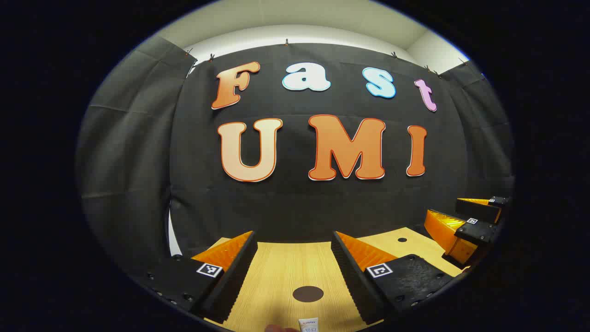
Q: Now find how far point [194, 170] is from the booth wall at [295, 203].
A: It's about 570 mm.
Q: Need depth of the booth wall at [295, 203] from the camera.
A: About 692 mm from the camera.
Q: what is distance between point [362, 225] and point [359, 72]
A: My estimate is 1033 mm.
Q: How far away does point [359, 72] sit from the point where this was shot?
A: About 658 mm from the camera.
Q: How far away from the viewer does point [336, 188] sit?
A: 685 mm.
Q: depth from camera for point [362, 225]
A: The camera is 697 mm from point [362, 225].
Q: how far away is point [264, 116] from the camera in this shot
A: Somewhere near 664 mm.
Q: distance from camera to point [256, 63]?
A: Close to 673 mm.
